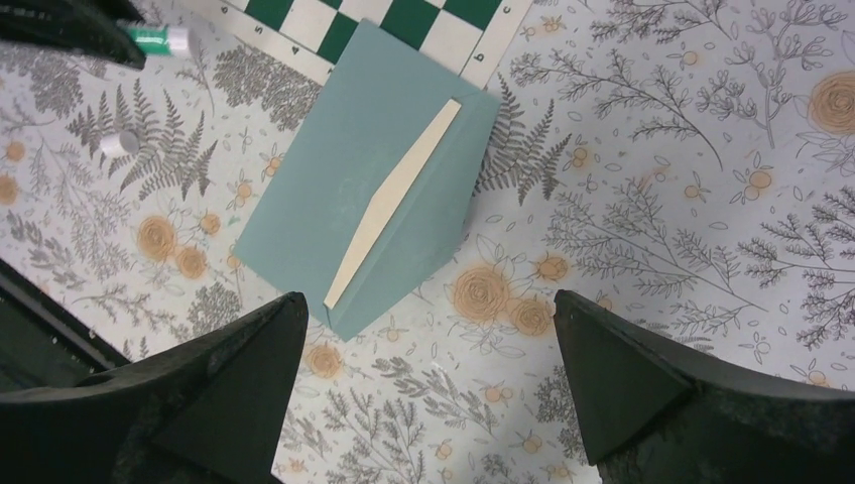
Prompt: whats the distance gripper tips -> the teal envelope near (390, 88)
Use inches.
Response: 9.1

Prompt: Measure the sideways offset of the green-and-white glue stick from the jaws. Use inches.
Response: 6.7 left

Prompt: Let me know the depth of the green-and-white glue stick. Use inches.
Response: 10.7

